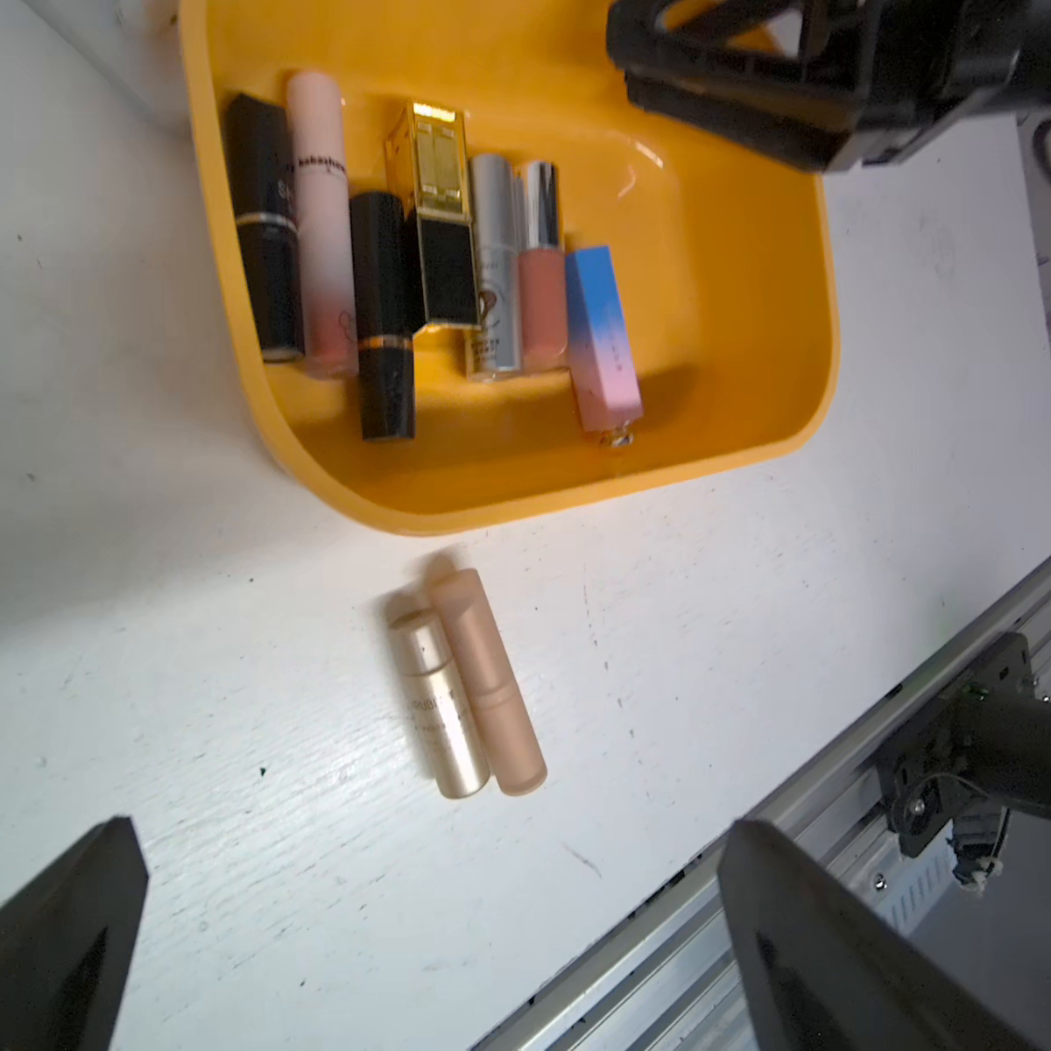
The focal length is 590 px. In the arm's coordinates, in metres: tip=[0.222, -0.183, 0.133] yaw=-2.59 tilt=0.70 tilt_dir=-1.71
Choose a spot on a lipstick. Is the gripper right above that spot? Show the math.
Lipstick: at (256, 122)
Spot straight below the gripper: (284, 692)
Offset right in the picture ~ -0.015 m
Offset up in the picture ~ 0.172 m
Picture right, in the arm's axes = (cos(yaw), sin(yaw)) = (cos(-2.59), sin(-2.59)) = (-0.852, -0.524)
Picture up, in the arm's axes = (-sin(yaw), cos(yaw)) = (0.524, -0.852)
Move = offset right * picture right + offset up * picture up = -0.015 * (-0.852, -0.524) + 0.172 * (0.524, -0.852) = (0.103, -0.139) m
Goal = tip + move = (0.222, -0.183) + (0.103, -0.139) = (0.325, -0.322) m
Length of the move = sqrt(0.103**2 + (-0.139)**2) = 0.173 m
Lined up (within 0.02 m)? 0.173 >= 0.02, so no
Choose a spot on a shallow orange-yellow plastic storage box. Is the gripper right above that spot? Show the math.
Shallow orange-yellow plastic storage box: at (705, 216)
Spot straight below the gripper: (284, 692)
Offset right in the picture ~ 0.195 m
Offset up in the picture ~ 0.197 m
Picture right, in the arm's axes = (cos(yaw), sin(yaw)) = (cos(-2.59), sin(-2.59)) = (-0.852, -0.524)
Picture up, in the arm's axes = (-sin(yaw), cos(yaw)) = (0.524, -0.852)
Move = offset right * picture right + offset up * picture up = 0.195 * (-0.852, -0.524) + 0.197 * (0.524, -0.852) = (-0.063, -0.270) m
Goal = tip + move = (0.222, -0.183) + (-0.063, -0.270) = (0.159, -0.453) m
Length of the move = sqrt((-0.063)**2 + (-0.270)**2) = 0.277 m
Lined up (within 0.02 m)? 0.277 >= 0.02, so no
